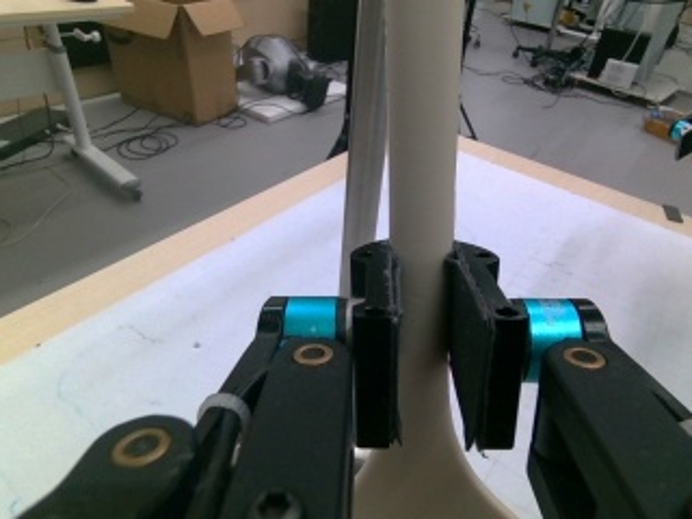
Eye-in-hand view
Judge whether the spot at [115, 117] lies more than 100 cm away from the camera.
yes
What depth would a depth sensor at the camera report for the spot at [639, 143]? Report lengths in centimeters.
256
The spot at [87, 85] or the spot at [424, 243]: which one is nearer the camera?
spot at [424, 243]
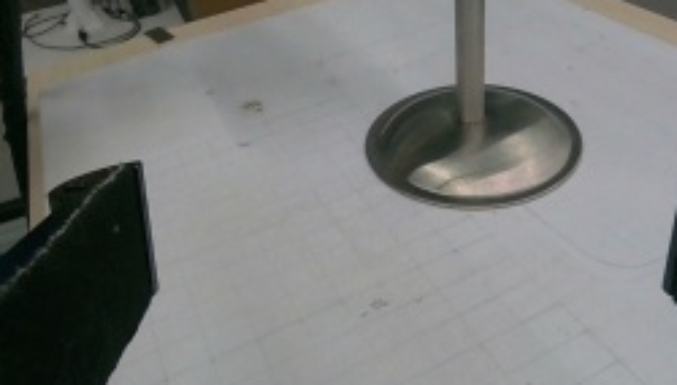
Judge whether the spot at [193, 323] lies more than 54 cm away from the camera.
no
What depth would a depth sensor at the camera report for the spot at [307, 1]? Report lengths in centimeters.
65
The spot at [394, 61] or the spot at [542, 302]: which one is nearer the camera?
spot at [542, 302]
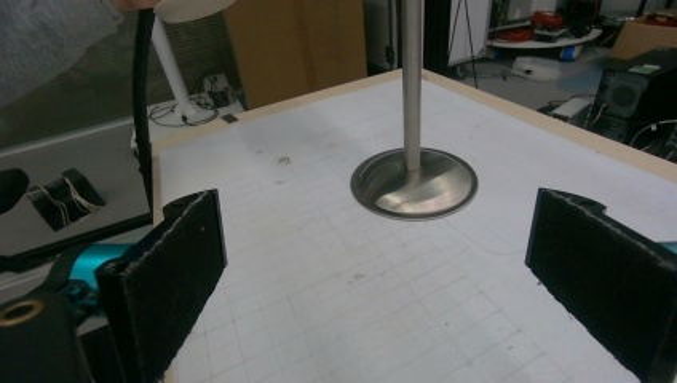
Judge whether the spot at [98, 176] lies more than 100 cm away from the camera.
yes
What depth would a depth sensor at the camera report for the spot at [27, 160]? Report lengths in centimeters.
227
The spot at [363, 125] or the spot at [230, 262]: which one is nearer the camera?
spot at [230, 262]
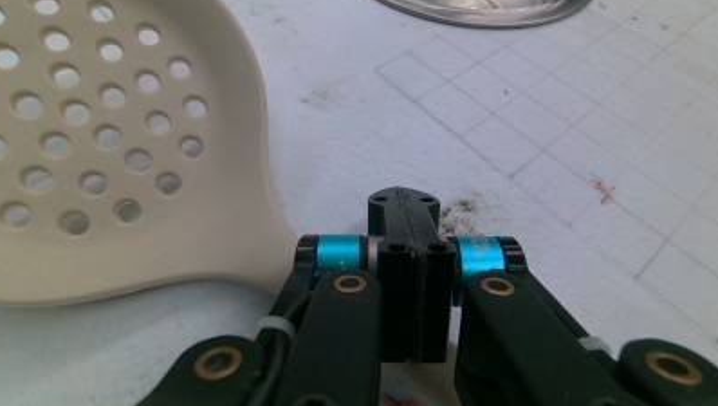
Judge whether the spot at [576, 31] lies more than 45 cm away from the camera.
no
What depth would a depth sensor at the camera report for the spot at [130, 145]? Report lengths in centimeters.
10
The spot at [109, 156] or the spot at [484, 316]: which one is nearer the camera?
spot at [484, 316]
